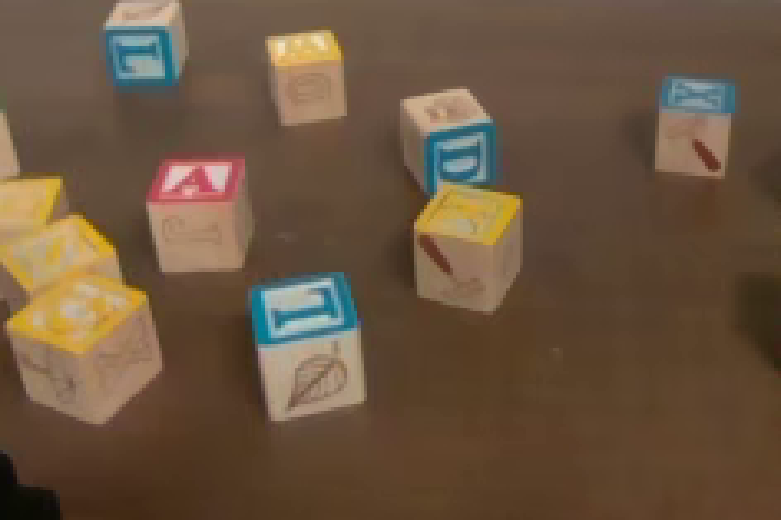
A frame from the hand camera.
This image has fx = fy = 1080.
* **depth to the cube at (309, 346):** 32.1 centimetres
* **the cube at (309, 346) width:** 2.9 centimetres
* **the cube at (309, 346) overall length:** 4.1 centimetres
